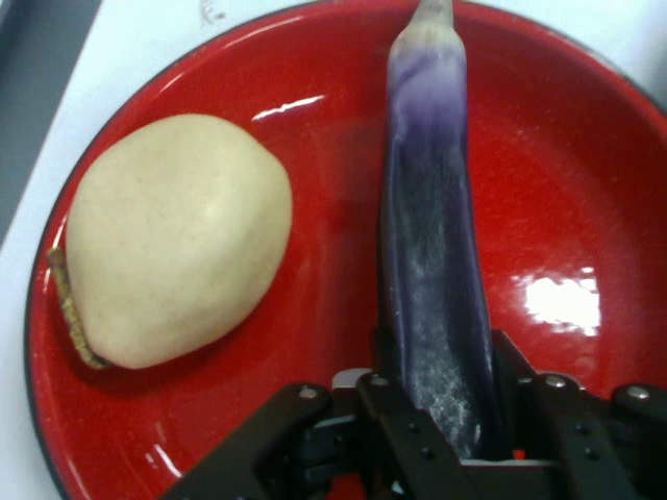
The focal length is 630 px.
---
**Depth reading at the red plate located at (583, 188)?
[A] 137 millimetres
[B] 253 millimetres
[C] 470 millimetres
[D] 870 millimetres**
B

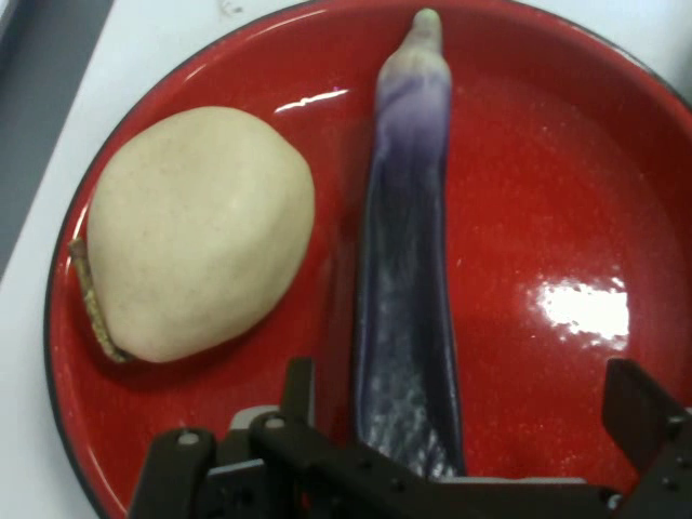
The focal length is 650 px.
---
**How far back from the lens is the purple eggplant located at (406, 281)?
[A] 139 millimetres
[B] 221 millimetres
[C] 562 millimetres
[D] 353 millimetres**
B

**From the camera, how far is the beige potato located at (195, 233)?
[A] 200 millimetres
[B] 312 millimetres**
A

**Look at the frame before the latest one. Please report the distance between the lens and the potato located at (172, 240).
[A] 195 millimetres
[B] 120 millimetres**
A

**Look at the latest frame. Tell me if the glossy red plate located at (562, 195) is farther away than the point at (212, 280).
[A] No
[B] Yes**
B

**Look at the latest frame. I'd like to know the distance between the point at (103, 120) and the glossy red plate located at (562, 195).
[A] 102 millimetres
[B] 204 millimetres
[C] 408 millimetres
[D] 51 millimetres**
B

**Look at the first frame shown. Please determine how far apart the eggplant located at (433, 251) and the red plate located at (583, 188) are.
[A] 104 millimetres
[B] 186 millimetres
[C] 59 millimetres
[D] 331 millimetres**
A

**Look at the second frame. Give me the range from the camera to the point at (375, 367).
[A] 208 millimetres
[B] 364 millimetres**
A

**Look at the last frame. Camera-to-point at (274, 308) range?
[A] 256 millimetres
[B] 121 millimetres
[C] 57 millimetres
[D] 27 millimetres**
A

